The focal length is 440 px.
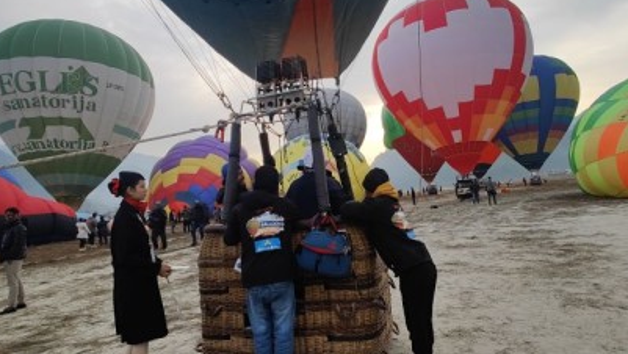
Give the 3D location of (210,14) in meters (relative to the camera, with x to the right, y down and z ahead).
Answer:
(-1.95, -3.06, 8.17)

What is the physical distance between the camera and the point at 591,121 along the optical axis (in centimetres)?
1513

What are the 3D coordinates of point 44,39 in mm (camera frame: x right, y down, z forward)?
(-10970, -5588, 17553)

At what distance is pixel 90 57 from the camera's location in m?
18.1

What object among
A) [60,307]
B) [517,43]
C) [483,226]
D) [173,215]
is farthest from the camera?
[173,215]

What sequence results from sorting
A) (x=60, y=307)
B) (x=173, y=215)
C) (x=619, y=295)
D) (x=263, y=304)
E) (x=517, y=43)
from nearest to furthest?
(x=263, y=304) → (x=619, y=295) → (x=60, y=307) → (x=517, y=43) → (x=173, y=215)

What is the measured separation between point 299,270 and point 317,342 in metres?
0.55

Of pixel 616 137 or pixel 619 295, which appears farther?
pixel 616 137

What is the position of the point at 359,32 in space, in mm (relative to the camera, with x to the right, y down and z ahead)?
(1018, -3263, 9780)

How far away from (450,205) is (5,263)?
19.8m

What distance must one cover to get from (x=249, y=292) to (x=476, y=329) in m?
2.21

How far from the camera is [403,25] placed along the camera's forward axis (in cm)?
1757

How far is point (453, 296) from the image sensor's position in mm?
5175

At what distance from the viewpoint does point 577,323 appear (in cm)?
397

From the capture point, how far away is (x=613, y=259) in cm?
633

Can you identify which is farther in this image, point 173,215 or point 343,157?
point 173,215

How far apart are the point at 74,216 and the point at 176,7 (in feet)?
60.6

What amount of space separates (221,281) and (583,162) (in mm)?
15490

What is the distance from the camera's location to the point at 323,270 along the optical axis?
3094 mm

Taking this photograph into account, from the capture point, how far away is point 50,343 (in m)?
4.75

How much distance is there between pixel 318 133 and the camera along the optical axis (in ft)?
12.8

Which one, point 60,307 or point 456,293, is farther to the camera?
point 60,307

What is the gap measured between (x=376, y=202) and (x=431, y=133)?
15342mm
